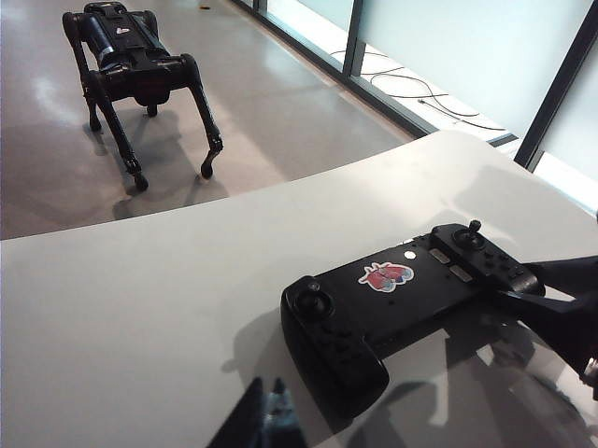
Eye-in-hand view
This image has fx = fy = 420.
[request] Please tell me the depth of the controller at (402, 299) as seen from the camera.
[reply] 0.36 m
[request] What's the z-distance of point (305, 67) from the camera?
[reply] 2.53 m
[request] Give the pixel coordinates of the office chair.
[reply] no office chair in view
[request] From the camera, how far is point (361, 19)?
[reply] 2.16 m
